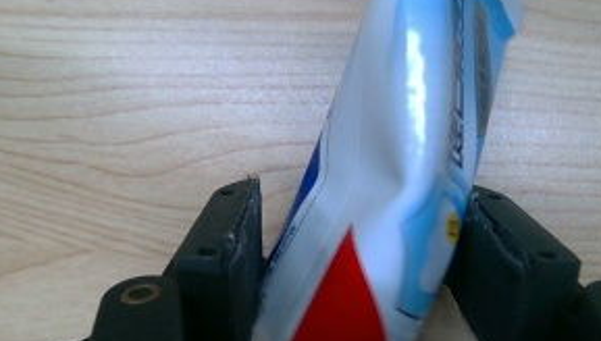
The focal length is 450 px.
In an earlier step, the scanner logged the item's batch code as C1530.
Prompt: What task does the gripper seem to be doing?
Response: Grasping a shiny packaged item

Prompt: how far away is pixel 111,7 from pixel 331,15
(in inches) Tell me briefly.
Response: The distance separating pixel 331,15 and pixel 111,7 is roughly 2.5 in.

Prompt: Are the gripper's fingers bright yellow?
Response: No, the gripper's fingers are black.

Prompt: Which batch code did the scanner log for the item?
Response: C1530

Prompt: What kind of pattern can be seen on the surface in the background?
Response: Light wood grain lines

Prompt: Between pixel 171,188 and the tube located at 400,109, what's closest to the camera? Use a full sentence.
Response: Weighing pixel 171,188 against the tube located at 400,109 for camera distance, the nearer is the tube located at 400,109.

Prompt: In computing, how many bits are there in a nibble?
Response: A nibble has four bits.

